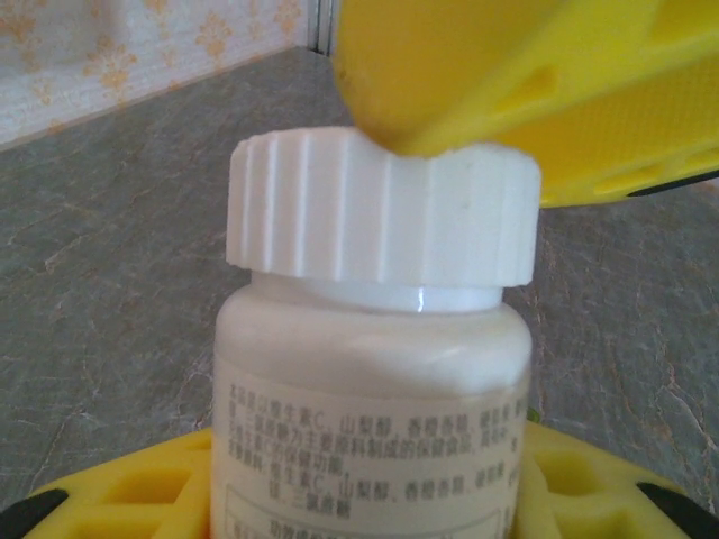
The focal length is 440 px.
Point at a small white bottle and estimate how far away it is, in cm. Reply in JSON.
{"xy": [373, 353], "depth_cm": 5.0}
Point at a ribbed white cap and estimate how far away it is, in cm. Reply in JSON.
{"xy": [328, 207], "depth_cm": 4.7}
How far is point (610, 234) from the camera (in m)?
0.39
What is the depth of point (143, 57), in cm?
47.1
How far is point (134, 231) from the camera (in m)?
0.33
